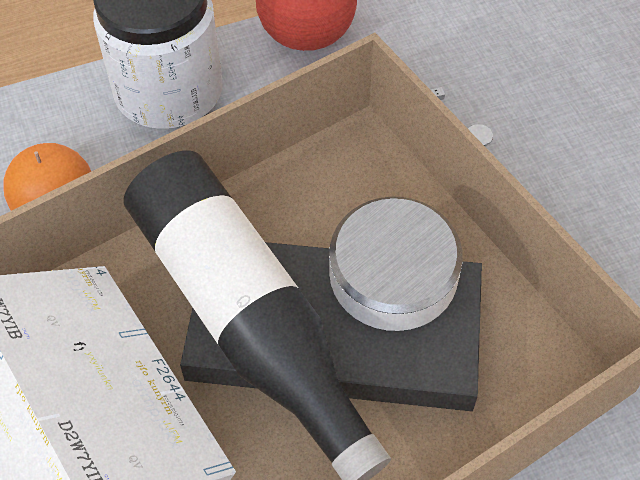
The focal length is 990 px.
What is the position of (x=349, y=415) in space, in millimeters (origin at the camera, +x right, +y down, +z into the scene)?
(17, 101, 567)

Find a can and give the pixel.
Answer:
(395, 263)

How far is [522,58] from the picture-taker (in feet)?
2.64

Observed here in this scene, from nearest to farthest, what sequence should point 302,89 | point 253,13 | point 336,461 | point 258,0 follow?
point 336,461
point 302,89
point 258,0
point 253,13

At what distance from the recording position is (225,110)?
678 millimetres

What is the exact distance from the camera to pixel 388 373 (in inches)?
24.46

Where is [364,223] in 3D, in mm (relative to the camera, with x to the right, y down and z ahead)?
(29, -11, 637)

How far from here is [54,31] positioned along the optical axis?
1.99m

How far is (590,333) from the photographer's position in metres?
0.65

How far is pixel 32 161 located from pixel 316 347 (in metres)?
0.25

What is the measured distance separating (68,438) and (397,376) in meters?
0.21

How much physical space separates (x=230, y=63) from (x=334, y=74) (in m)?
0.12

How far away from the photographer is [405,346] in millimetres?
632

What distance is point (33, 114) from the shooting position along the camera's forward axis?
775mm

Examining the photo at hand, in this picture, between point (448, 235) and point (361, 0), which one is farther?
point (361, 0)

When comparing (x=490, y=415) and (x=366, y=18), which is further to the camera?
(x=366, y=18)

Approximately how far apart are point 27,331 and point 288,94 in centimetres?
25.7

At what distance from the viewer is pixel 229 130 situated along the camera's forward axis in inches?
27.33
